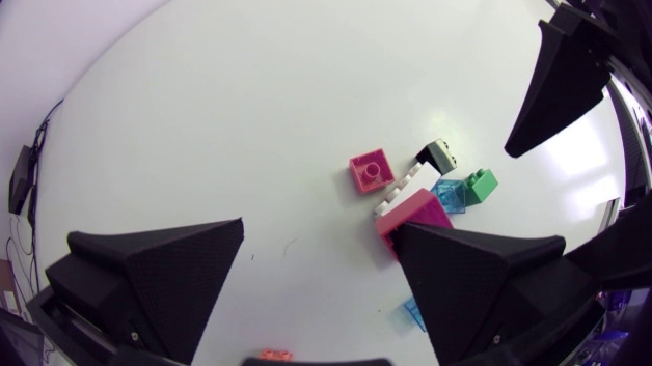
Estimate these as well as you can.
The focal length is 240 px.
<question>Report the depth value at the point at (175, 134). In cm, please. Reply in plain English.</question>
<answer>It's about 24.1cm away.</answer>
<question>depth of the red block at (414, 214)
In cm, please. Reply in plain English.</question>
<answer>Close to 10.1cm.</answer>
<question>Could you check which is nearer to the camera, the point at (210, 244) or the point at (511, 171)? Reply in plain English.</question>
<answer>The point at (210, 244) is closer to the camera.</answer>
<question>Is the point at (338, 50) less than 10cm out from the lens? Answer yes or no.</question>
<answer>no</answer>
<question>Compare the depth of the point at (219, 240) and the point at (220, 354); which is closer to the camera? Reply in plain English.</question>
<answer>Looks like the point at (219, 240).</answer>
